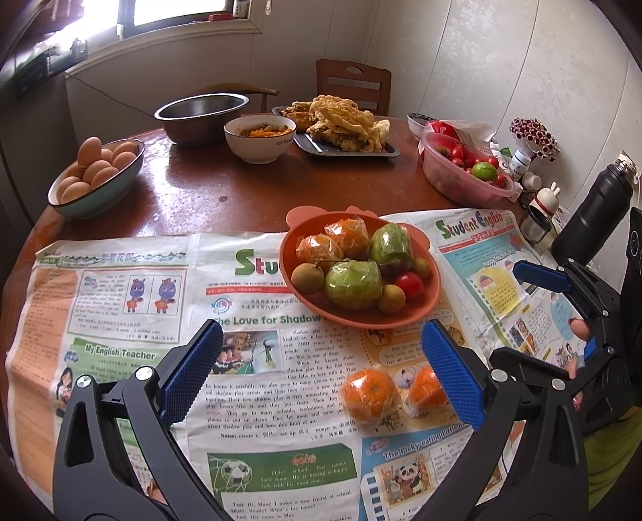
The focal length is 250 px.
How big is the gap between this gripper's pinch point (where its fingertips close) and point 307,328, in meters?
0.07

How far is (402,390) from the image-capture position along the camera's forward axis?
0.17 m

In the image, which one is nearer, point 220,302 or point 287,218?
point 220,302

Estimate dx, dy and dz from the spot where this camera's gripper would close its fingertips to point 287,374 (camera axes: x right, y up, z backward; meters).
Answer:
(-0.025, -0.055, -0.041)

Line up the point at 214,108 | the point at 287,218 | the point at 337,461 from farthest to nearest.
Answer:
the point at 214,108
the point at 287,218
the point at 337,461

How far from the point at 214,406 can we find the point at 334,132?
1.469 ft

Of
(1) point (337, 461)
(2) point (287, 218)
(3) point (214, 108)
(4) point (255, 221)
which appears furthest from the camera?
(3) point (214, 108)

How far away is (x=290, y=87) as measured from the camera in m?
1.03

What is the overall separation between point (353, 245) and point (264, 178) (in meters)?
0.18

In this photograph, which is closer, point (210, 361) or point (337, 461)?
point (210, 361)

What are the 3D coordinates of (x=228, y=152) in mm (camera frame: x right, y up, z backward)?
(-160, 180, -382)

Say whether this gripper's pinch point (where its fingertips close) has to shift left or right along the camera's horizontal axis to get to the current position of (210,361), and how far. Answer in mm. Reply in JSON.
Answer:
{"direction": "left", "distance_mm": 48}

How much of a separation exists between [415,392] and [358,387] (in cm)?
5.1

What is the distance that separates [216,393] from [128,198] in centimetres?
30.3

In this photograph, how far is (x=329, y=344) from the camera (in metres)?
0.19

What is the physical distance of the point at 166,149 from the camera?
0.38 metres

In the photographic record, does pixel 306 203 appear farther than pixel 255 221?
Yes

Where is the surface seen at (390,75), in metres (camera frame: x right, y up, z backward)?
(0.353, 0.922, -0.974)

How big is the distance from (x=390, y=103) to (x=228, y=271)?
1.27 m

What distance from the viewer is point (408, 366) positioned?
189mm

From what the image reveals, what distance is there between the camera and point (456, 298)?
0.25m

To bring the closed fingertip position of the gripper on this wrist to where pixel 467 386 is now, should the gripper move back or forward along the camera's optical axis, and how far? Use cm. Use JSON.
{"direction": "back", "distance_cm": 6.3}

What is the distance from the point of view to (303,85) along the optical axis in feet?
3.44

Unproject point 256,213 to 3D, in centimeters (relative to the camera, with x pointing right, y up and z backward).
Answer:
(-7.7, 5.3, -28.8)

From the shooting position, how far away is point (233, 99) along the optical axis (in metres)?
0.42

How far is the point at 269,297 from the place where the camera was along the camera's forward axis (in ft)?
0.70

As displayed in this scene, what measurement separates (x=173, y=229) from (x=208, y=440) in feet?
0.73
